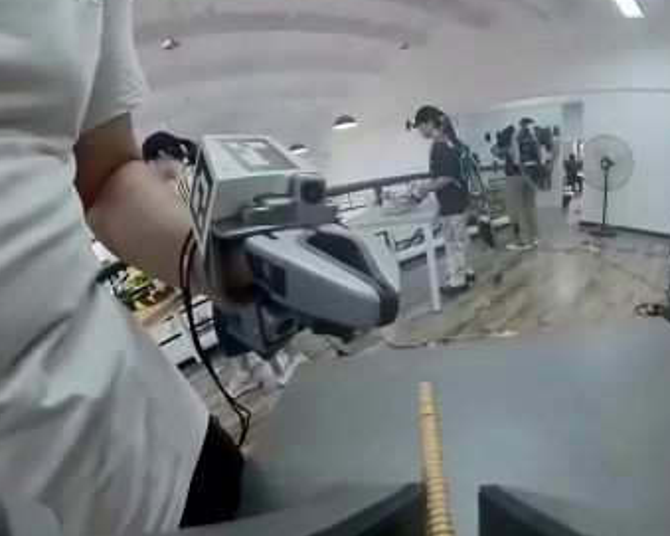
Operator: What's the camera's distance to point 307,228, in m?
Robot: 0.239 meters
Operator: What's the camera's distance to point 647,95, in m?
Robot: 2.544 meters
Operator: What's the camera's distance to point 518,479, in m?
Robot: 0.223 meters
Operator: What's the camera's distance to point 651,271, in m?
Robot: 1.907 meters
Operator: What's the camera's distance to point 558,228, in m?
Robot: 3.953 meters
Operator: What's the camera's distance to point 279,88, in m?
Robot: 6.310 meters
